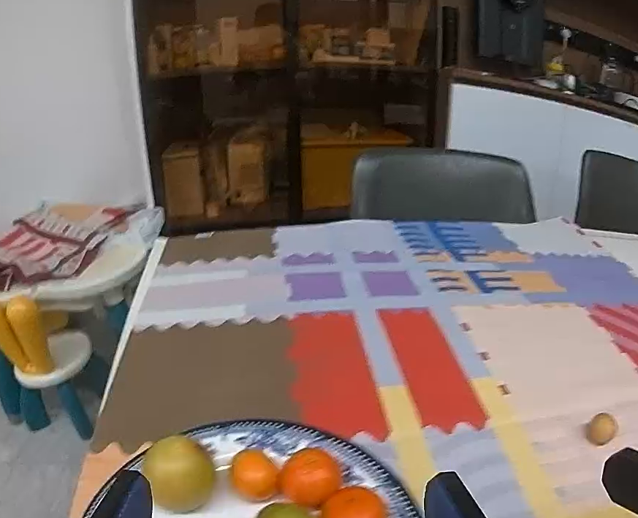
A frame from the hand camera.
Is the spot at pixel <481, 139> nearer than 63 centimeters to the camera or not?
no
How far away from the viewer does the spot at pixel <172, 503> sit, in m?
I'd estimate 0.227 meters.
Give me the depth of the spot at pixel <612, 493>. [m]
The depth is 0.094 meters.
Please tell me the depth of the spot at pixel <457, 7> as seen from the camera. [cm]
Approximately 139.3 centimeters.
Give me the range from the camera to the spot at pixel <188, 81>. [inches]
Estimated at 49.1 inches.
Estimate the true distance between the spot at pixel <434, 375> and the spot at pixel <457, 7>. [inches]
Somewhere around 59.1 inches.
